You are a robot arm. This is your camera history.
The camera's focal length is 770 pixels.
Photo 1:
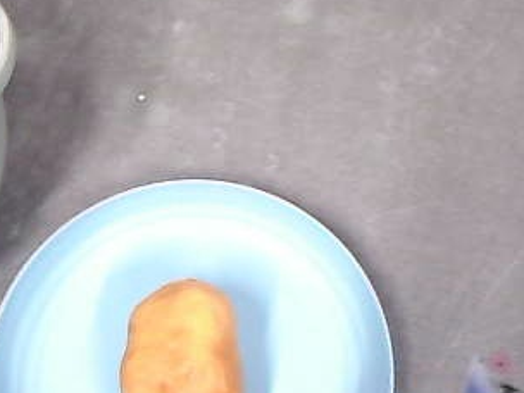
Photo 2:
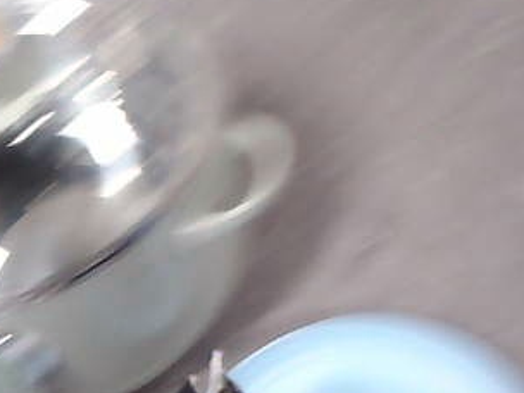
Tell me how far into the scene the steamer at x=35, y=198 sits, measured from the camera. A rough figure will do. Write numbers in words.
Fifty-five centimetres.
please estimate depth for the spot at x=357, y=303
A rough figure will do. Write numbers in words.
Forty-eight centimetres.
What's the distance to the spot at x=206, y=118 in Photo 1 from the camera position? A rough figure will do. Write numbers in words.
Forty-six centimetres.
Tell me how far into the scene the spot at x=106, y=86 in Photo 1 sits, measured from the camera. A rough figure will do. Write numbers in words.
Forty-seven centimetres.
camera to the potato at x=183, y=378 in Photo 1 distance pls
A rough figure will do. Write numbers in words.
Thirty-four centimetres.
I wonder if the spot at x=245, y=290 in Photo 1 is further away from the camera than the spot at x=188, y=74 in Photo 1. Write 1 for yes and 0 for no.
0
